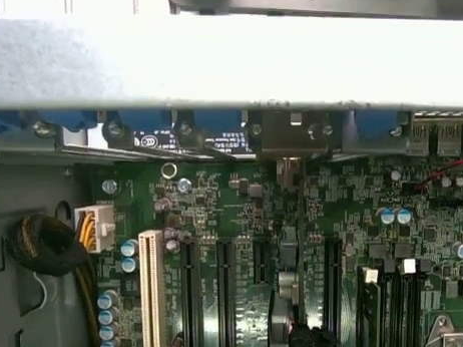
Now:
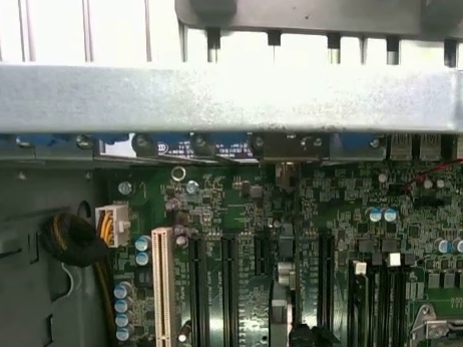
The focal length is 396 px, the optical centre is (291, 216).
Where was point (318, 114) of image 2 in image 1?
[334, 87]
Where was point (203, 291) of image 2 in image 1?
[197, 300]
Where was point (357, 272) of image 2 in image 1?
[367, 280]
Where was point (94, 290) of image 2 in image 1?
[76, 300]
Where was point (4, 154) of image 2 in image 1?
out of view
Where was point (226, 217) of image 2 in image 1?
[222, 218]
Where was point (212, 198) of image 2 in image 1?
[207, 197]
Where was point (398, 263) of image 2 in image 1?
[413, 270]
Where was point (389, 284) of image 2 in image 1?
[402, 293]
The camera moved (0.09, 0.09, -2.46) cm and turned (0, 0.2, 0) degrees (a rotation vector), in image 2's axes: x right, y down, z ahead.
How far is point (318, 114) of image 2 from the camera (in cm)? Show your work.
In image 1: (334, 87)
Lens distortion: small
With the camera's turn undone = (334, 87) rotated by (0, -0.2, 0) degrees = (333, 87)
Disparity in y = 87 - 114 = -27 px
Pixels from centre = 87 - 216 = -129 px
Depth = (focal length * move down - pixels from centre * move ahead) / disparity = (396 * 0.09 - (-129) * (-2.46)) / (-27) = (35.64 - 317.34) / (-27) = -281.7 / (-27) = 10.4 cm
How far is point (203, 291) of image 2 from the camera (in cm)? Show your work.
In image 1: (197, 300)
Lens distortion: small
With the camera's turn undone = (197, 300) rotated by (0, -0.2, 0) degrees = (196, 300)
Disparity in y = 300 - 291 = 9 px, too small to triangulate
Depth ≈ 25.3 cm
